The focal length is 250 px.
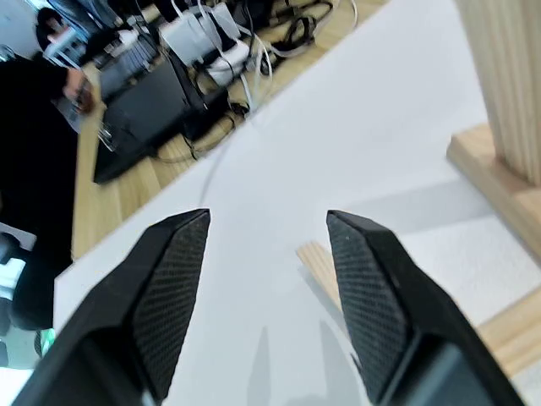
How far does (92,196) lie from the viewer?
0.511m

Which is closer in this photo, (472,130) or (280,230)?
(472,130)

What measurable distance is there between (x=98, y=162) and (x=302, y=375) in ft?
1.781

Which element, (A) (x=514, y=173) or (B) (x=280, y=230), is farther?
(B) (x=280, y=230)

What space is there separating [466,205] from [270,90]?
31.1 centimetres

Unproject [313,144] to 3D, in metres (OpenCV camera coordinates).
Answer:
(0.052, -0.077, 0.300)

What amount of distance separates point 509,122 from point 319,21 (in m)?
0.409

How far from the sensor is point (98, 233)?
17.17 inches

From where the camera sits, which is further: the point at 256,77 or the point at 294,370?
the point at 256,77

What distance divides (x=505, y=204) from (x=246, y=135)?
289 millimetres

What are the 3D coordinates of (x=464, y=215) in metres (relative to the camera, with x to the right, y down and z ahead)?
(0.149, 0.005, 0.196)

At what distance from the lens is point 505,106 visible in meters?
0.130

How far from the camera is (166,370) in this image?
67 mm

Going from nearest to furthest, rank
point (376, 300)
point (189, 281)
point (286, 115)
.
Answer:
point (376, 300)
point (189, 281)
point (286, 115)

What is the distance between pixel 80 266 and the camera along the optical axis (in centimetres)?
39.5

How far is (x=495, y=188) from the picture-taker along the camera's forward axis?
0.574 feet

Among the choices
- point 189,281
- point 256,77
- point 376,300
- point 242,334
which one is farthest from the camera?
point 256,77

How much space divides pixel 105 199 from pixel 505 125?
554 millimetres

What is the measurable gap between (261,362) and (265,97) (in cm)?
34.8

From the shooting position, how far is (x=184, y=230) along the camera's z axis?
0.079m

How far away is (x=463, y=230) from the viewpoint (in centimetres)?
19.1

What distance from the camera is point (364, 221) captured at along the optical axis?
81 mm

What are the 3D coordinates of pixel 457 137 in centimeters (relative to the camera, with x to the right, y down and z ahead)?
(14.7, -5.6, 19.9)
